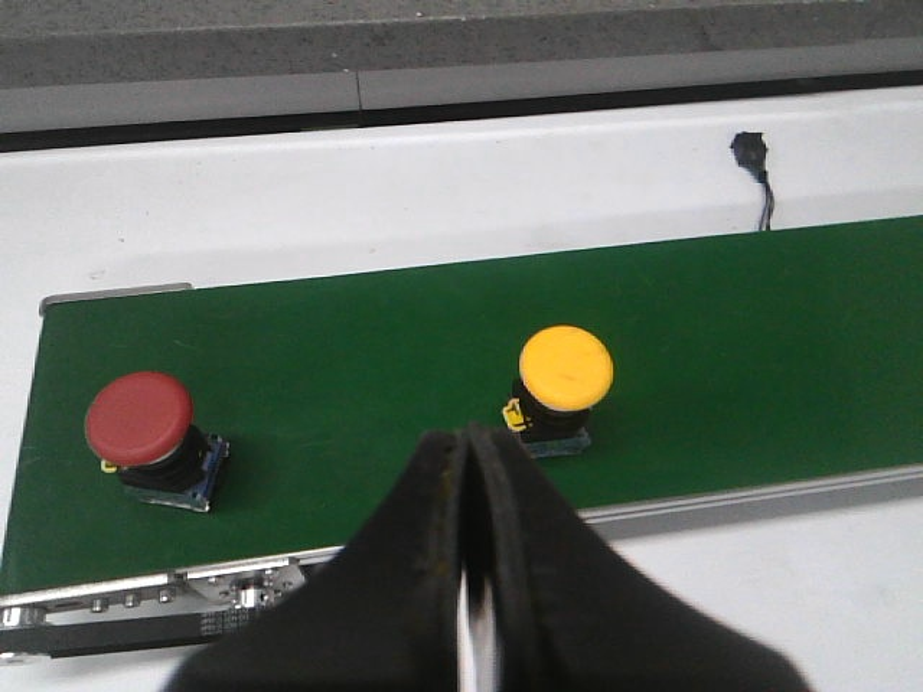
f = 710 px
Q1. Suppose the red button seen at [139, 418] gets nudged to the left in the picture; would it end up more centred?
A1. No.

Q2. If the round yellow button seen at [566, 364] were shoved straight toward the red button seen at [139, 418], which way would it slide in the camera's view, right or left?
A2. Left.

